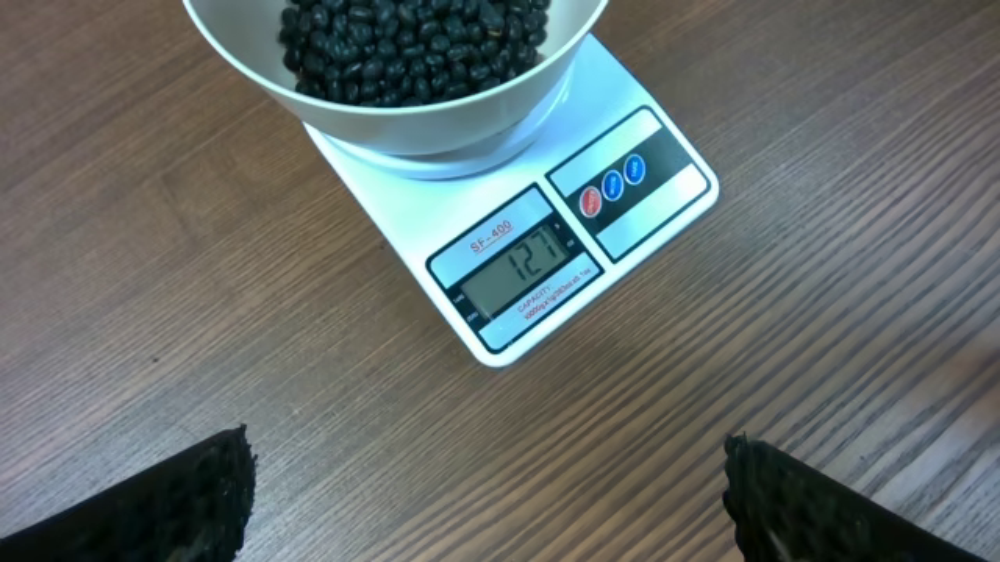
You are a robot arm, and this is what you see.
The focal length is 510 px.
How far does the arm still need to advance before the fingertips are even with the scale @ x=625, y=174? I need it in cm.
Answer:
Something like 18.0 centimeters.
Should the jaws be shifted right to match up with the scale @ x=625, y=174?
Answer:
Yes.
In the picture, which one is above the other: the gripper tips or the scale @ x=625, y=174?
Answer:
In the picture, the scale @ x=625, y=174 is above the gripper tips.
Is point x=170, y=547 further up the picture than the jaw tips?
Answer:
No.
